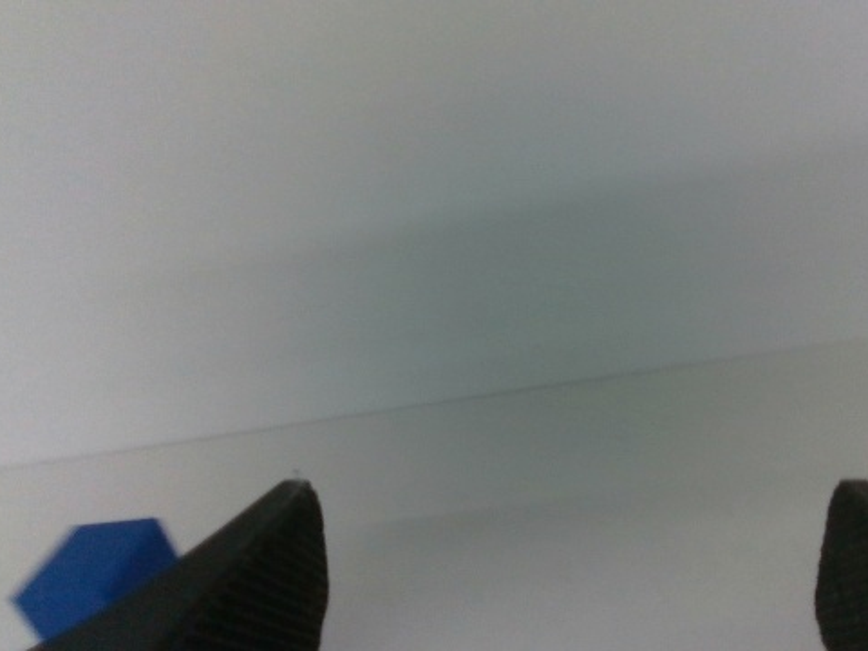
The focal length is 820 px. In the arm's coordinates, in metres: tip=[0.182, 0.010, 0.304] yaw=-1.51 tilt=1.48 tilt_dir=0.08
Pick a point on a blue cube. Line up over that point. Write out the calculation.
Blue cube: at (98, 577)
Going straight down, the gripper lands: below the picture
Offset right in the picture ≈ -0.240 m
Offset up in the picture ≈ 0.196 m
Picture right, in the arm's axes = (cos(yaw), sin(yaw)) = (cos(-1.51), sin(-1.51)) = (0.061, -0.998)
Picture up, in the arm's axes = (-sin(yaw), cos(yaw)) = (0.998, 0.061)
Move = offset right * picture right + offset up * picture up = -0.240 * (0.061, -0.998) + 0.196 * (0.998, 0.061) = (0.181, 0.251) m
Target = tip + move = (0.182, 0.010) + (0.181, 0.251) = (0.363, 0.261) m
Distance to move = sqrt(0.181^2 + 0.251^2) = 0.309 m
Lined up before the move (within 0.02 m)? 0.309 >= 0.02, so no
